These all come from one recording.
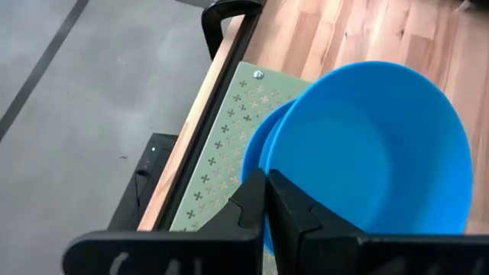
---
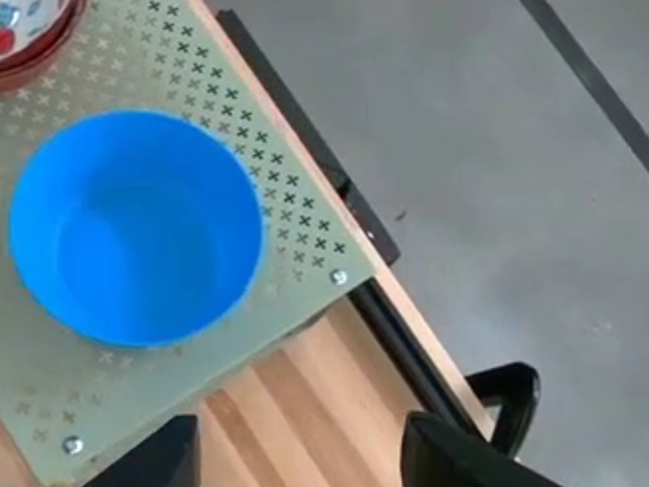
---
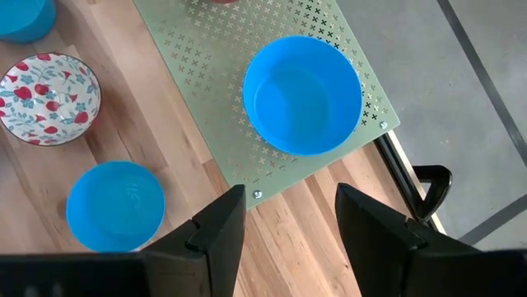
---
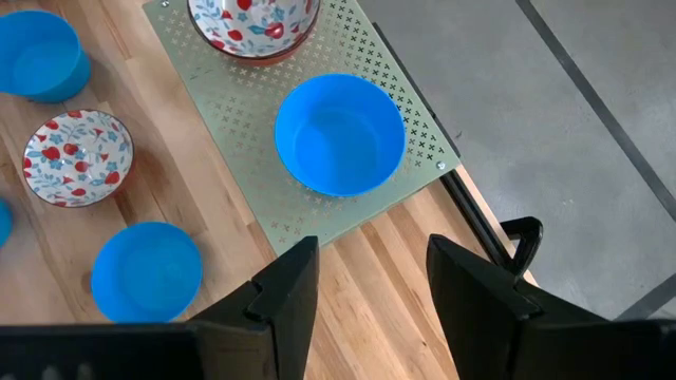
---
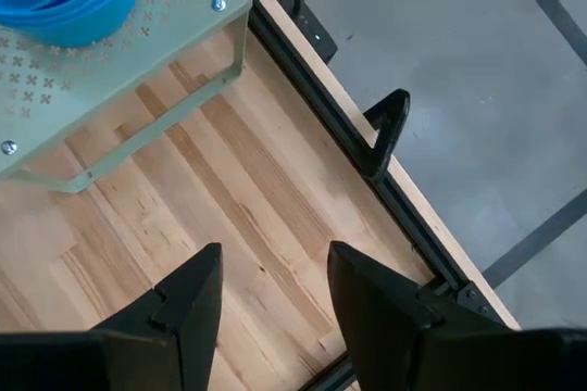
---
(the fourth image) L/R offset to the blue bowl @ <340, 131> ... left: 0.5 inches
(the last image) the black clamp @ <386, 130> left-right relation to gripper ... right
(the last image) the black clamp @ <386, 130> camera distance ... 13.9 inches
